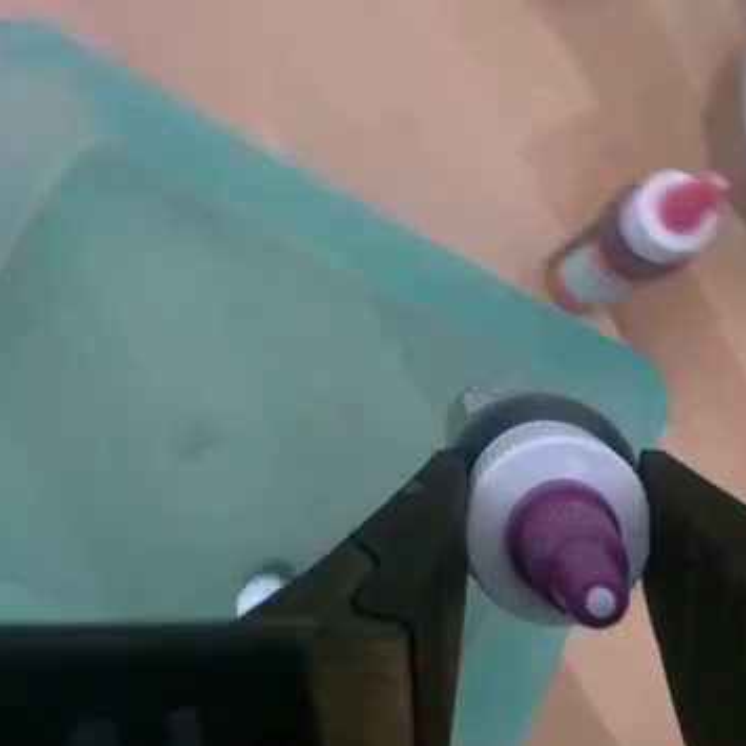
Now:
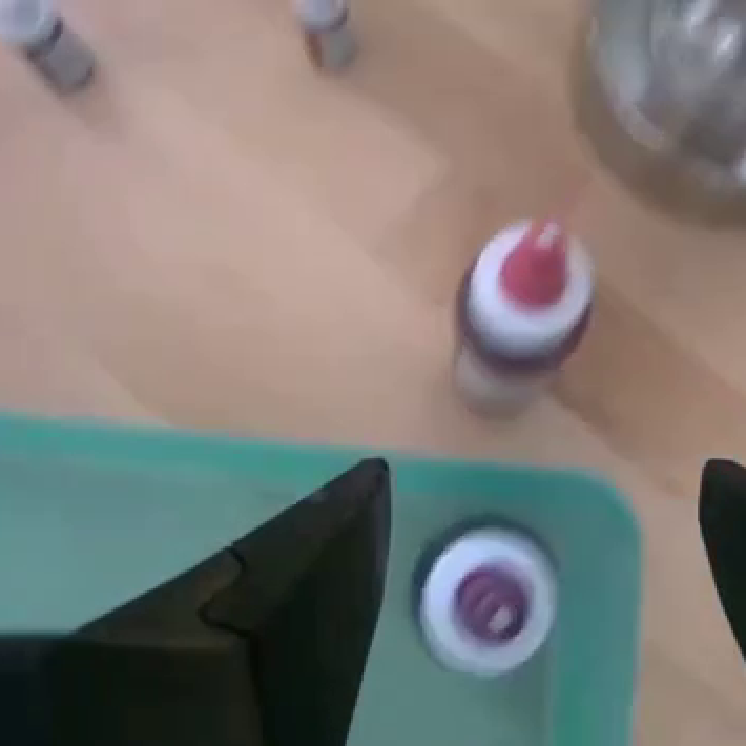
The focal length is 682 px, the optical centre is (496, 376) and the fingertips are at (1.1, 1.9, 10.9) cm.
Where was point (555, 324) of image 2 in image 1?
[682, 247]
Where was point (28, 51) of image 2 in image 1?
out of view
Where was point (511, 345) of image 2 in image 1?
[645, 249]
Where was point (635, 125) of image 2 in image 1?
out of view
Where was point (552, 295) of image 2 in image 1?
[690, 226]
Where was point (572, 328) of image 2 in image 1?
[687, 256]
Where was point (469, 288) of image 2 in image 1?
[627, 201]
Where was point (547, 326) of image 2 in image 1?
[676, 246]
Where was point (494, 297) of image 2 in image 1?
[650, 212]
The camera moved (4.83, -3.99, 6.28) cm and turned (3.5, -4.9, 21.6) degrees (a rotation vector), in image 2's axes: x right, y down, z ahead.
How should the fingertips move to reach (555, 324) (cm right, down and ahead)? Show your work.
Match in image 1: (682, 247)
Lens distortion: small
Corrected for the turn = (682, 247) rotated by (-3.5, 4.9, -21.6) degrees = (688, 215)
Shift in x = 688 - 555 = 133 px
Pixels from centre = 688 - 496 = 192 px
Depth = (focal length · move right - pixels from centre · move ahead) / shift = (682 · 4.83 - 192 · 6.28) / 133 = (3294.06 - 1205.76) / 133 = 2088.3 / 133 = 15.7 cm
Right of the camera = (x - centre x) · depth / focal length = (555 - 496) · 15.7 / 682 = 1.4 cm
Down from the camera = (y - centre y) · depth / focal length = (324 - 376) · 15.7 / 682 = -1.2 cm
Offset = (right, down, depth) - fingertips = (1.4, -1.2, 15.7) - (1.1, 1.9, 10.9) = (0.3, -3.1, 4.8) cm
Would closing now pinch that exact spot? no
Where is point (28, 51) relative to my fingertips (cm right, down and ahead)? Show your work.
Match in image 1: out of view, so can't triangulate
Estimated depth ≈ 24.1 cm
Right of the camera ≈ -16.8 cm
Down from the camera ≈ -11.6 cm
Offset = (right, down, depth) - fingertips = (-16.8, -11.6, 24.1) - (1.1, 1.9, 10.9) = (-17.9, -13.5, 13.2) cm
Would closing now pinch that exact spot? no
